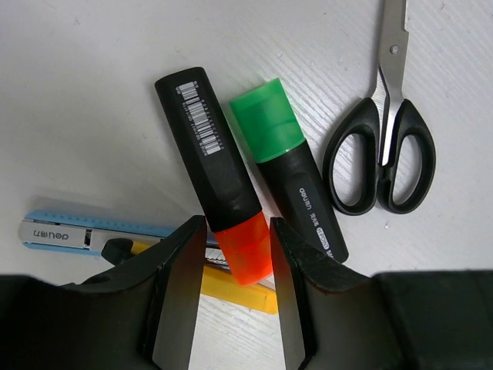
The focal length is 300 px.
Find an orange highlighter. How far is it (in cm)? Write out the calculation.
Position in the image: (208, 148)
Endpoints: (177, 72), (261, 279)
Size in the image = √((261 − 177)² + (279 − 72)²) = 223 px
Real size ≈ 10.4 cm
Depth = focal length × real size / size in the image = 300 × 10.4 / 223 = 14.0 cm
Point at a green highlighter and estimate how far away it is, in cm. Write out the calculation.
Position in the image: (264, 113)
Endpoints: (269, 187), (316, 167)
Size in the image = √((316 − 269)² + (187 − 167)²) = 51 px
Real size ≈ 2.5 cm
Depth = focal length × real size / size in the image = 300 × 2.5 / 51 = 14.7 cm
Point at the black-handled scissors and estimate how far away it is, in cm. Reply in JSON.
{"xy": [403, 121], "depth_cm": 15.6}
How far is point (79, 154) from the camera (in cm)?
14.2
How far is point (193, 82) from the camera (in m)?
0.133
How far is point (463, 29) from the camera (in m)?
0.157
